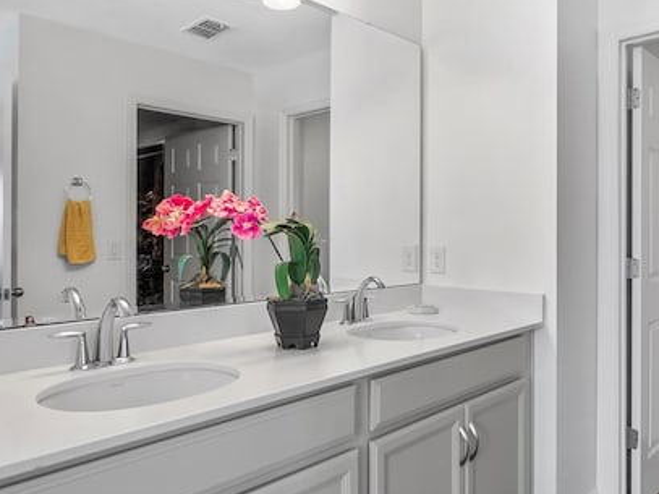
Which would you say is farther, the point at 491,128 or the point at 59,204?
the point at 491,128

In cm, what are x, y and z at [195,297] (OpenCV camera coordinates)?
(-39, 15, 164)

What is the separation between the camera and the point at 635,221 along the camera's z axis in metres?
2.33

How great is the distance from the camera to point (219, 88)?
5.74ft

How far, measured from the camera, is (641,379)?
7.70 ft

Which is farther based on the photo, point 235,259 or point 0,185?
point 235,259

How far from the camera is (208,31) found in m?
1.70

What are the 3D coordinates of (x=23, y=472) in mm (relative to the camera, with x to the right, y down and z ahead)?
(-425, 313, 776)

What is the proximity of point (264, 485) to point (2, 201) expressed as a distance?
2.84 ft

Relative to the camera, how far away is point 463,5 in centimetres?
230

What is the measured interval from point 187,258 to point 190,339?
0.76 ft

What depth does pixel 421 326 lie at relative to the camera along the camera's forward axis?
6.77ft

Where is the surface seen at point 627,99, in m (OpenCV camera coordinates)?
(1.23, -0.61, 2.30)

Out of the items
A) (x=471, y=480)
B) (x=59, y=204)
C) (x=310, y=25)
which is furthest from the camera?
(x=310, y=25)

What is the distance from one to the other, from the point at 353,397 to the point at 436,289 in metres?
1.15

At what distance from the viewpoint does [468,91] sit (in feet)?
7.47

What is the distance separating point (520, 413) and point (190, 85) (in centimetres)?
153

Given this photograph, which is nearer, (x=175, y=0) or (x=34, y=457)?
(x=34, y=457)

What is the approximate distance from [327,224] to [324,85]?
20.7 inches

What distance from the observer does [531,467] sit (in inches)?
78.8

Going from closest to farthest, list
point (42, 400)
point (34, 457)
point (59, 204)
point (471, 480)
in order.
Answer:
point (34, 457) < point (42, 400) < point (59, 204) < point (471, 480)

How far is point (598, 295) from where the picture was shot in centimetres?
228

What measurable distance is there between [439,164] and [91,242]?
146 cm
